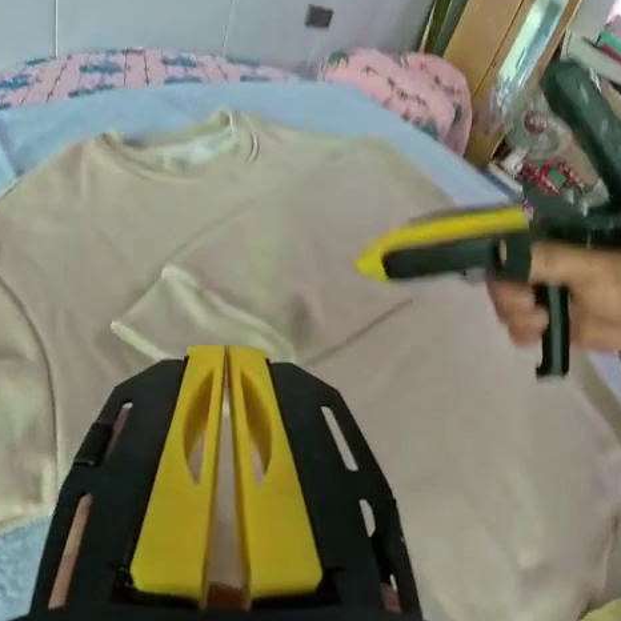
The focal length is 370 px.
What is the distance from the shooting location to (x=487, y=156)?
253.7 centimetres

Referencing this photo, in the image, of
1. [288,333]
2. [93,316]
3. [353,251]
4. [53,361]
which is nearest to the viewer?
[53,361]

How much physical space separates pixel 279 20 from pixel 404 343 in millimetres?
1452

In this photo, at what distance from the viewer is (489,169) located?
2.29 meters

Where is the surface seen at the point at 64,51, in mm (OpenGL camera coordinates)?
(-568, 689, -692)

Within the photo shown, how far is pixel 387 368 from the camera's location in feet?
1.19

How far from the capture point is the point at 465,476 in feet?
1.05

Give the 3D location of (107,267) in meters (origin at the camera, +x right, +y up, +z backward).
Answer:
(-0.181, 0.043, -0.306)

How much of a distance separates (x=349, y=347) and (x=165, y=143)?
1.272 feet

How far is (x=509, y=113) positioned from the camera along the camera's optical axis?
222.9 cm

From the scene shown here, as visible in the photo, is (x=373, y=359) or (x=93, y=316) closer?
(x=93, y=316)

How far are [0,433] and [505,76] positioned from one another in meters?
3.27

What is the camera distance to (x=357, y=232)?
1.547 ft

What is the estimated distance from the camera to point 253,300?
0.33m

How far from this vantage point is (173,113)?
1.871 ft

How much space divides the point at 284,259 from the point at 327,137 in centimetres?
38.0

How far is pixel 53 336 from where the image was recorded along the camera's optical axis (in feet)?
0.78

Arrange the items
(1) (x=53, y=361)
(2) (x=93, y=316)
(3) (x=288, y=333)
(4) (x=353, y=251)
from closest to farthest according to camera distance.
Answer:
(1) (x=53, y=361), (2) (x=93, y=316), (3) (x=288, y=333), (4) (x=353, y=251)

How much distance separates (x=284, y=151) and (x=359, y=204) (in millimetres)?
156

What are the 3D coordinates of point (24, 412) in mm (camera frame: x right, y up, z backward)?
(-183, -64, -188)

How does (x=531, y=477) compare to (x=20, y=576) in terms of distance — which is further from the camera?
(x=531, y=477)

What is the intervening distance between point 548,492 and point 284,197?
1.516 feet

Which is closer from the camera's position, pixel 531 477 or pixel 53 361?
pixel 53 361
